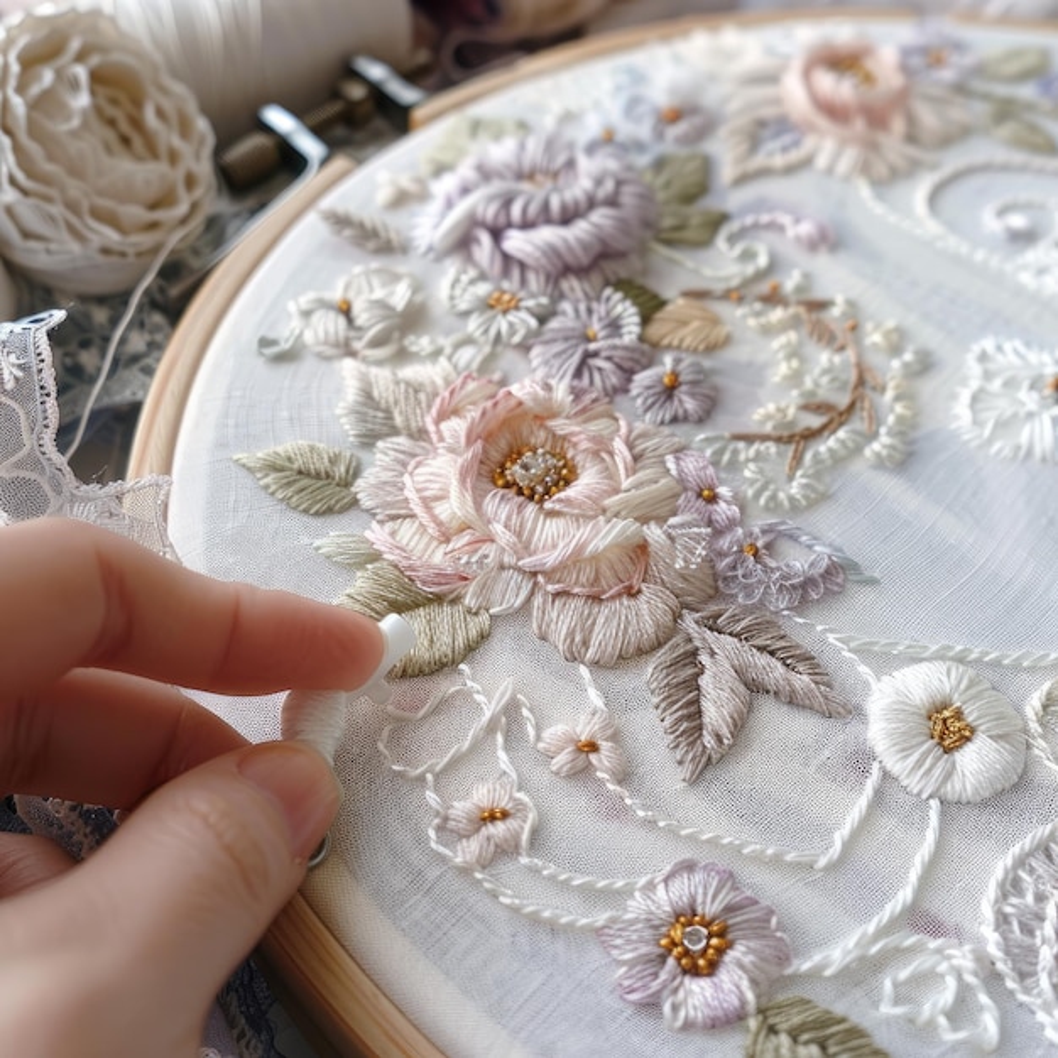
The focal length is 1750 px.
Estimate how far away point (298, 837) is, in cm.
26.7
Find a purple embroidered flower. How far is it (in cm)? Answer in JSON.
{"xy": [541, 215], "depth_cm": 35.5}
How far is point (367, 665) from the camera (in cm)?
28.3
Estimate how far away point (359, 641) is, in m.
0.281
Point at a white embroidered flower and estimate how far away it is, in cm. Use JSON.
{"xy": [350, 316], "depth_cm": 34.6}
